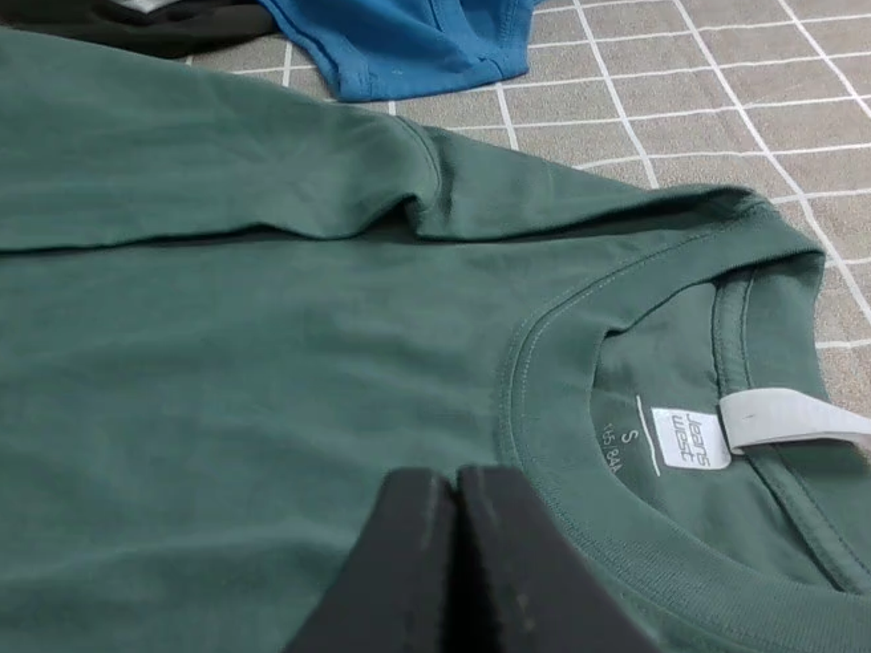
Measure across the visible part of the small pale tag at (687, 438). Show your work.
Physical span: about 1.9 cm
Endpoints: (657, 437), (725, 441)
Apparent span = sqrt((725 - 657)^2 + (441 - 437)^2) = 68 px
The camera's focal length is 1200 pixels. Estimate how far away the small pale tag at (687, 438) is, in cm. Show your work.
Depth = focal length * physical span / apparent span = 1200 * 1.9 / 68 = 33.5 cm
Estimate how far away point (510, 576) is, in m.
0.092
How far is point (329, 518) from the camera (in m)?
0.325
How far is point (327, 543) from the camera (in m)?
0.314
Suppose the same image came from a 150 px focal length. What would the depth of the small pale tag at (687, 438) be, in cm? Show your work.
Depth = focal length * physical span / apparent span = 150 * 1.9 / 68 = 4.2 cm
